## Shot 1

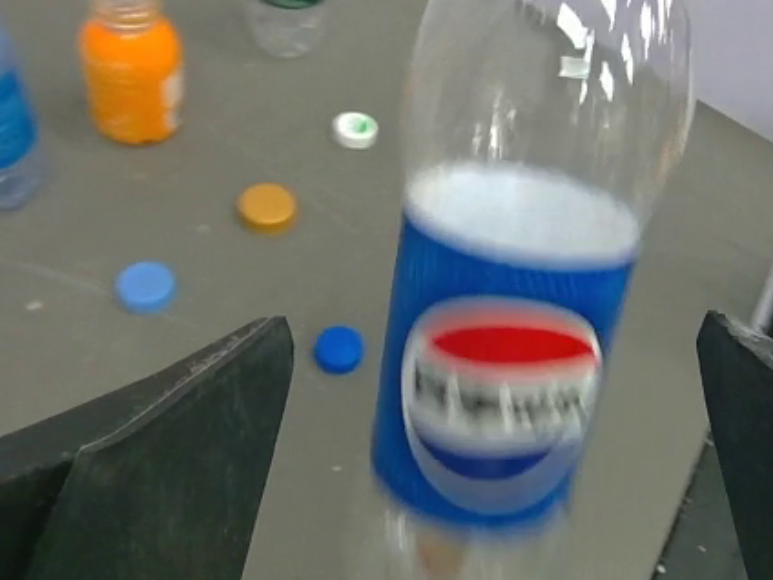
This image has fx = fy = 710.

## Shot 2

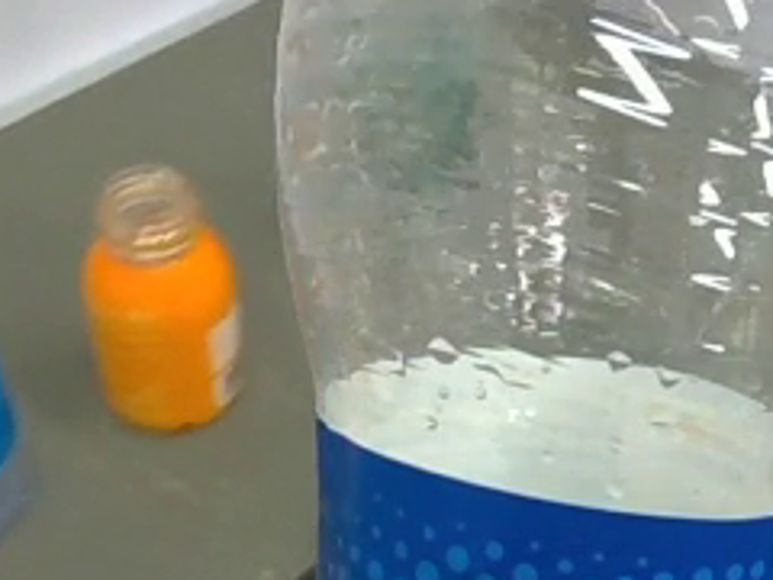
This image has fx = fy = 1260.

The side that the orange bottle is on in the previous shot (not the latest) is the left.
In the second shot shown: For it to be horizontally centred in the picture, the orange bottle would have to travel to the right.
